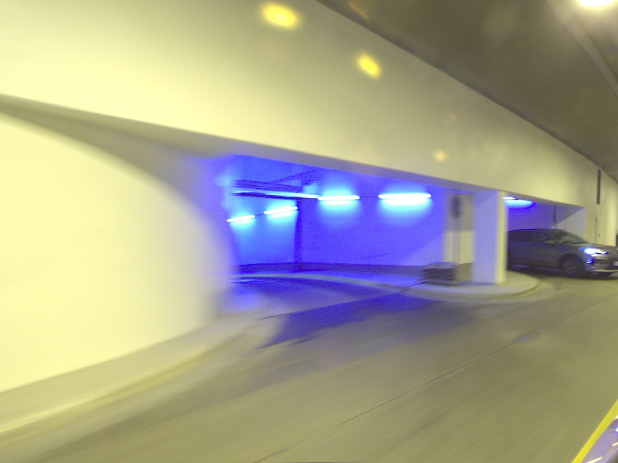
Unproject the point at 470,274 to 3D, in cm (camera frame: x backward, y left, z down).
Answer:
(-1112, -474, 122)

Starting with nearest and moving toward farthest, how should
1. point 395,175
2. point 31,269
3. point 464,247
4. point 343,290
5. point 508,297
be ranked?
1. point 31,269
2. point 395,175
3. point 508,297
4. point 343,290
5. point 464,247

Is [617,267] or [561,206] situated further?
[561,206]

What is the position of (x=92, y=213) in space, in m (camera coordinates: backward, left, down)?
(-3.86, 2.13, -0.17)

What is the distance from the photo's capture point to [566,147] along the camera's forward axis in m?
13.2

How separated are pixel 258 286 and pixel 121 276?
653 cm

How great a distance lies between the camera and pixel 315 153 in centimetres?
525

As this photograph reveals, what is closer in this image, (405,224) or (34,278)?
(34,278)

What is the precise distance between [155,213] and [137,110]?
4.18 ft

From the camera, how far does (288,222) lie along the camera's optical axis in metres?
14.9

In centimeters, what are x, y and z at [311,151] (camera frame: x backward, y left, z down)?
(-519, -5, -105)

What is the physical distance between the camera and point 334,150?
546cm

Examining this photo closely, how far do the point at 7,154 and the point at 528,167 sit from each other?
1148 centimetres

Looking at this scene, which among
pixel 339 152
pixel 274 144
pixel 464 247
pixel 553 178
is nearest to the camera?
pixel 274 144

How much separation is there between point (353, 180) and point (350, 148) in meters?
7.12

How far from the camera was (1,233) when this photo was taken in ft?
10.6

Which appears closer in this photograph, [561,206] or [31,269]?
[31,269]

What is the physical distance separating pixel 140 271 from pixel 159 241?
43 centimetres

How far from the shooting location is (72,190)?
12.1 ft

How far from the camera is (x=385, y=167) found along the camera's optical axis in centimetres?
634

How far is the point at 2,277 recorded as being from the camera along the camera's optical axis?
3.24 m

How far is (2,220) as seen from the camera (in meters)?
3.23

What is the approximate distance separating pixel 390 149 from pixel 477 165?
3.27 metres
